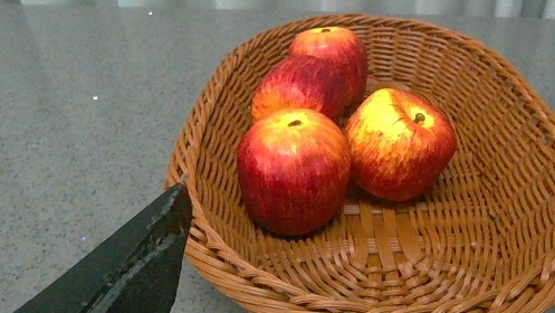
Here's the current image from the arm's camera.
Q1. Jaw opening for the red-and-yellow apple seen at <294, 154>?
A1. 6.2 cm

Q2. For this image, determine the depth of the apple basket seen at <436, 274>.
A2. 24.1 cm

